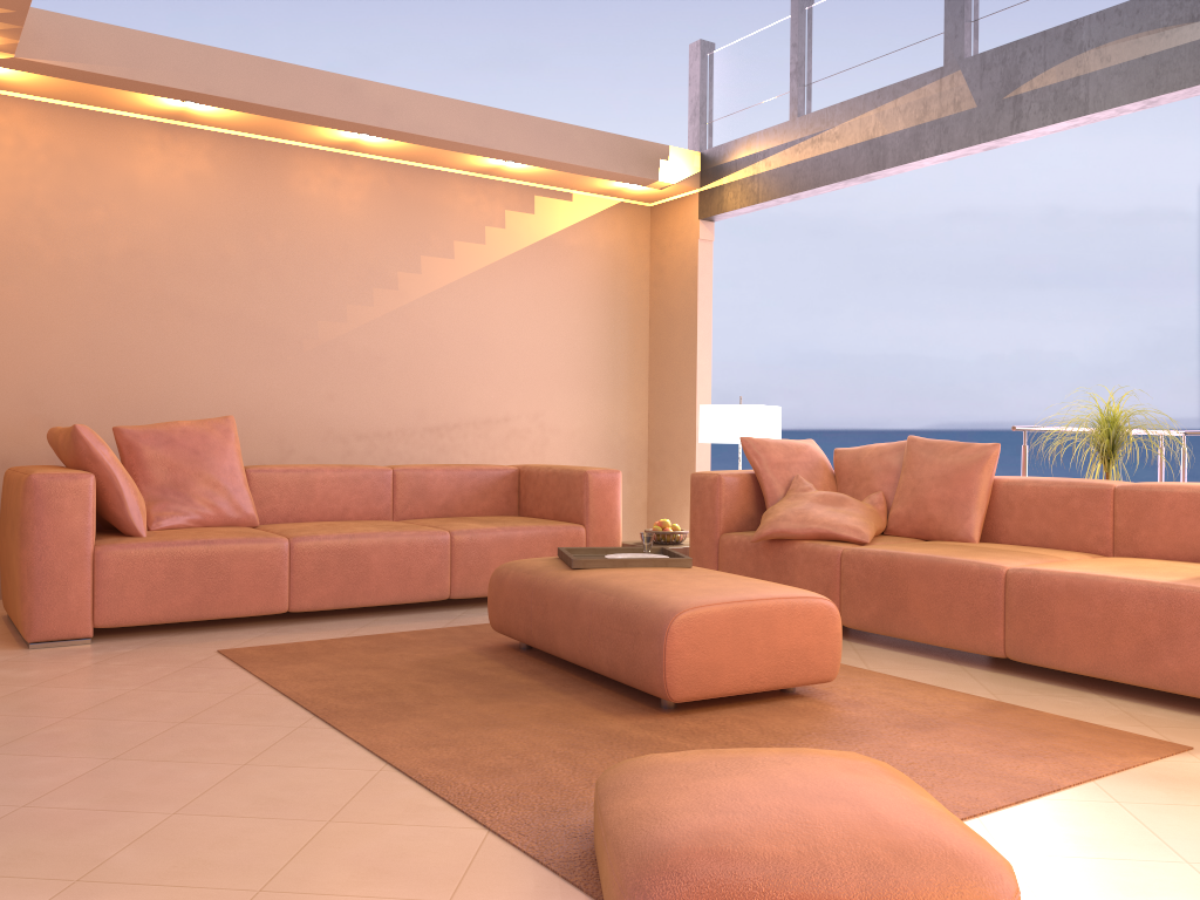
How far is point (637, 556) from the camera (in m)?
3.849
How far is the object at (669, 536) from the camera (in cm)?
549.7
